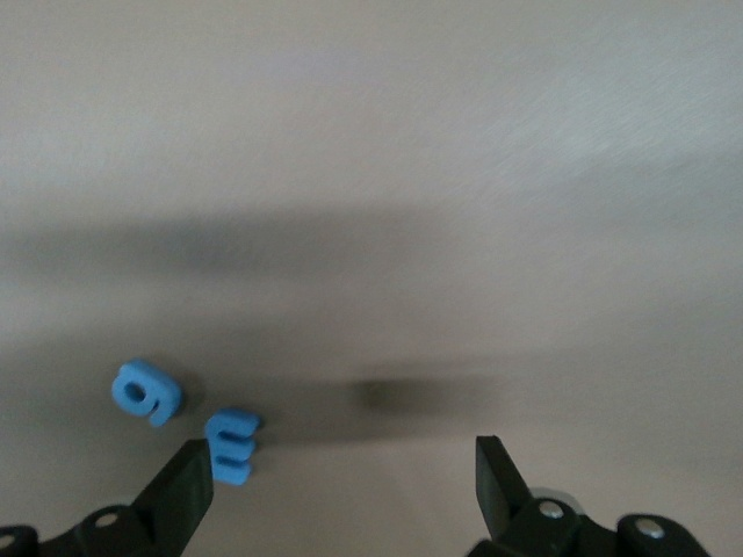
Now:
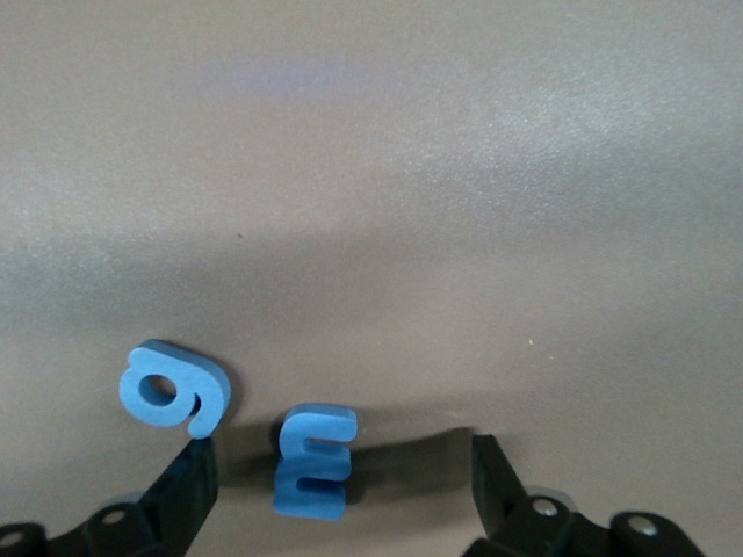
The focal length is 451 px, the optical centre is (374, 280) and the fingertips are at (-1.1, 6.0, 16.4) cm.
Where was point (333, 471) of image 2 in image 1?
[239, 454]
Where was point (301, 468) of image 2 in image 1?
[218, 449]
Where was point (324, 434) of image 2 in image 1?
[233, 430]
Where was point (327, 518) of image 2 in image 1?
[236, 483]
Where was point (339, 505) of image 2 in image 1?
[243, 475]
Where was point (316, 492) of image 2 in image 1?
[228, 466]
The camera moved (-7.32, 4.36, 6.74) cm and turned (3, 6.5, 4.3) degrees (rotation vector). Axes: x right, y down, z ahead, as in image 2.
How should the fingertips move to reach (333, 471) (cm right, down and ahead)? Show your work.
In image 1: (239, 454)
Lens distortion: small
Without the rotation = (239, 454) rotated by (-3, -6.5, -4.3) degrees = (193, 502)
Shift in x = 193 - 333 = -140 px
Pixels from centre = 193 - 374 = -181 px
Depth = (focal length * move right - pixels from centre * move ahead) / shift = (451 * (-7.32) - (-181) * 6.74) / (-140) = (-3301.32 - (-1219.94)) / (-140) = -2081.38 / (-140) = 14.9 cm
Right of the camera = (x - centre x) * depth / focal length = (333 - 374) * 14.9 / 451 = -1.4 cm
Down from the camera = (y - centre y) * depth / focal length = (471 - 280) * 14.9 / 451 = 6.3 cm
Offset = (right, down, depth) - fingertips = (-1.4, 6.3, 14.9) - (-1.1, 6.0, 16.4) = (-0.3, 0.3, -1.5) cm
Between the fingers? yes
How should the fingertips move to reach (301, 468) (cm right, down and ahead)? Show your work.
In image 1: (218, 449)
Lens distortion: small
Without the rotation = (218, 449) rotated by (-3, -6.5, -4.3) degrees = (169, 499)
Shift in x = 169 - 301 = -132 px
Pixels from centre = 169 - 374 = -205 px
Depth = (focal length * move right - pixels from centre * move ahead) / shift = (451 * (-7.32) - (-205) * 6.74) / (-132) = (-3301.32 - (-1381.7)) / (-132) = -1919.62 / (-132) = 14.5 cm
Right of the camera = (x - centre x) * depth / focal length = (301 - 374) * 14.5 / 451 = -2.3 cm
Down from the camera = (y - centre y) * depth / focal length = (468 - 280) * 14.5 / 451 = 6.0 cm
Offset = (right, down, depth) - fingertips = (-2.3, 6.0, 14.5) - (-1.1, 6.0, 16.4) = (-1.2, 0.0, -1.9) cm
Between the fingers? yes
